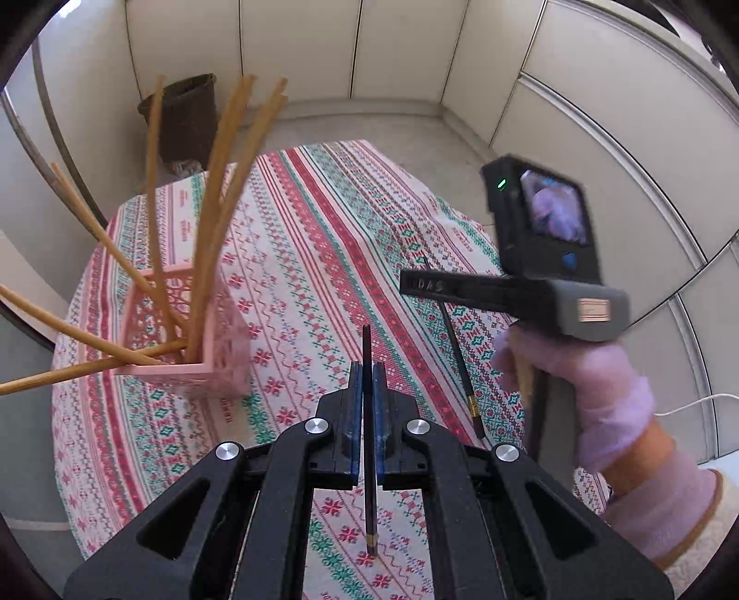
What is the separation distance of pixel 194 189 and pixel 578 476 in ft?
1.970

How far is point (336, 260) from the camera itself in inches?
11.45

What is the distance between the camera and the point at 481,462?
2.69 inches

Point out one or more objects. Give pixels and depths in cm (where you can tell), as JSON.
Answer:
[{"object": "thin black chopstick", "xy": [368, 453]}, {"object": "pink holder", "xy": [185, 333], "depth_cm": 17.6}]

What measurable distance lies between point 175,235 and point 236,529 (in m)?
0.343

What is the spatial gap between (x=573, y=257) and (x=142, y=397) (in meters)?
0.367

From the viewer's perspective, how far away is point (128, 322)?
0.139 meters

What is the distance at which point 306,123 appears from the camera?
92.8 cm

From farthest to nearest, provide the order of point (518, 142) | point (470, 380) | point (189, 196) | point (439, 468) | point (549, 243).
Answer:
point (518, 142) → point (189, 196) → point (470, 380) → point (549, 243) → point (439, 468)

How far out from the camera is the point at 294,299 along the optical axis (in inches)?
10.57

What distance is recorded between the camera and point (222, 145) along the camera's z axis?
0.110 m

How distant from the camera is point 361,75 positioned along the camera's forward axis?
0.827 metres

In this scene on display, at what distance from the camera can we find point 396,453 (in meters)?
0.071

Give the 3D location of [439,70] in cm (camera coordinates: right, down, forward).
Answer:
(28.4, -94.0, 85.1)

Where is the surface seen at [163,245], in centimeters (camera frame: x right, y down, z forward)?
(-25.3, -6.9, 27.7)

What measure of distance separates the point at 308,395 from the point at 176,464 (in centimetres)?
14.4

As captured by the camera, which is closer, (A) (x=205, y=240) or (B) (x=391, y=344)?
(A) (x=205, y=240)

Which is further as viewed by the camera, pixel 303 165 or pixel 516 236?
pixel 303 165
